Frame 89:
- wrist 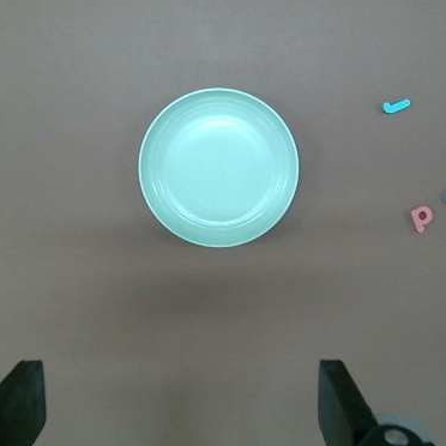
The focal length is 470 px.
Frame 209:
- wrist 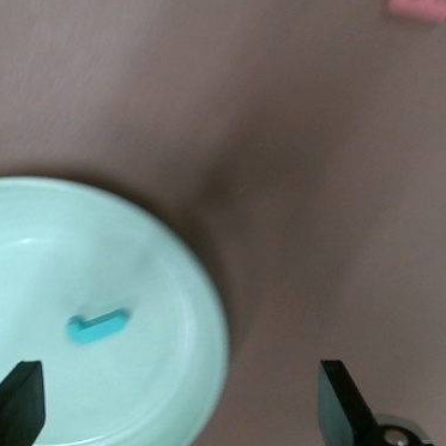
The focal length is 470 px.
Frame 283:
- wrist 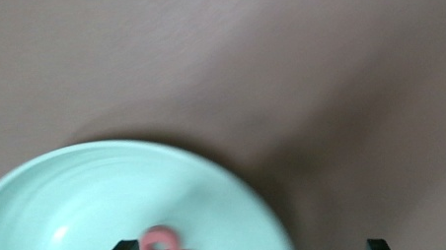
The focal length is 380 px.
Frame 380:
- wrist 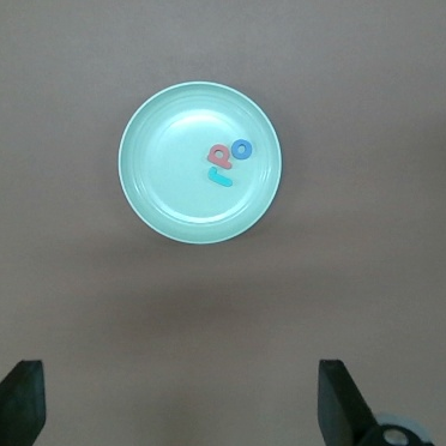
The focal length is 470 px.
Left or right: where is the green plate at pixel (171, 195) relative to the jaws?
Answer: left
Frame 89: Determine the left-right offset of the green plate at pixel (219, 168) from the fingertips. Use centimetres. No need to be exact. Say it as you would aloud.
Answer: two centimetres to the right
